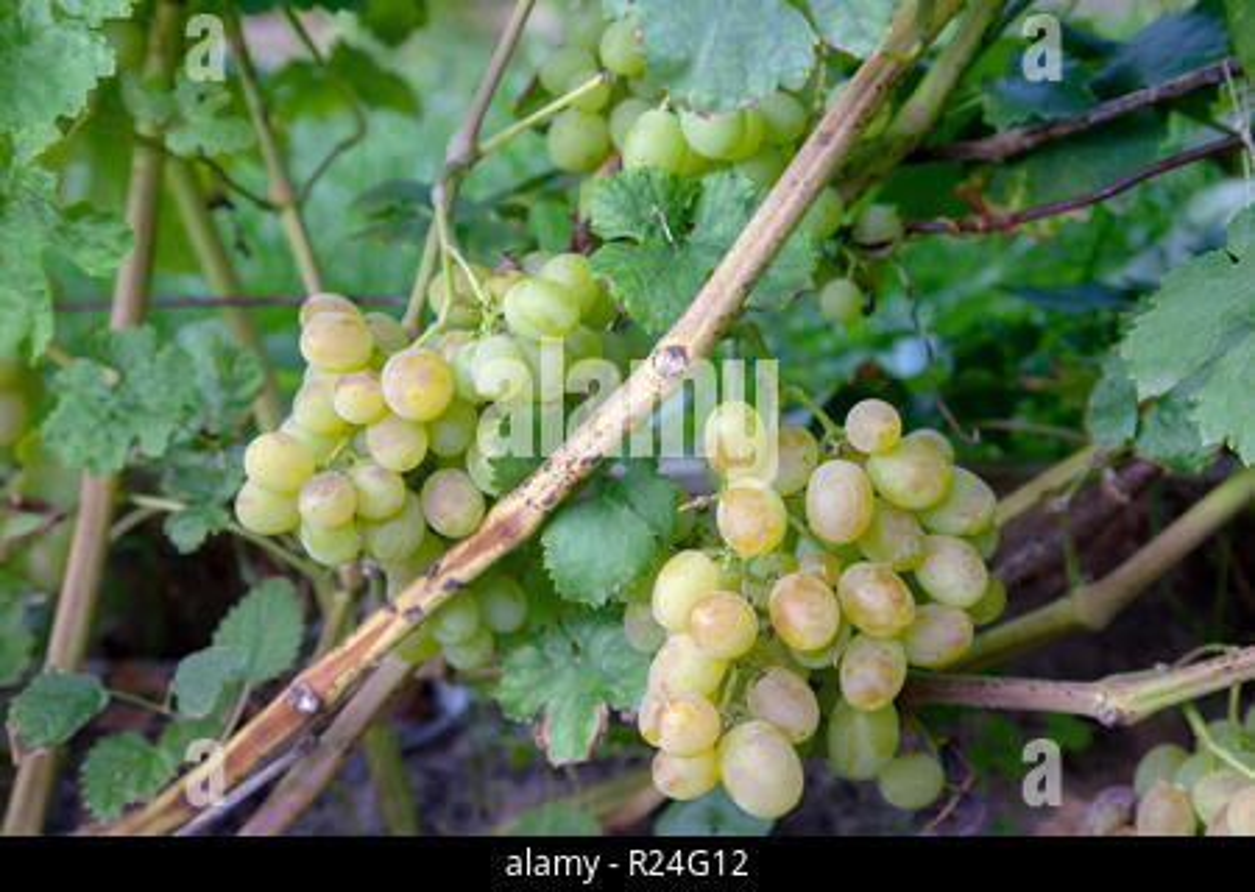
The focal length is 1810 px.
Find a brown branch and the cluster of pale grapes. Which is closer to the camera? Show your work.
Brown branch: pixel (1075, 124), depth ≈ 55.0 cm
Cluster of pale grapes: pixel (815, 606), depth ≈ 42.2 cm
Comparison: 42.2 < 55.0
Closer: cluster of pale grapes
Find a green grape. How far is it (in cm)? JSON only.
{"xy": [759, 770], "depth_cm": 41.4}
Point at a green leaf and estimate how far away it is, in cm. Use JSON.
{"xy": [573, 681], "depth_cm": 46.9}
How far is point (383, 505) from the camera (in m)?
0.447
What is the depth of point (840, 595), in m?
0.434
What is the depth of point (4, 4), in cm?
44.8
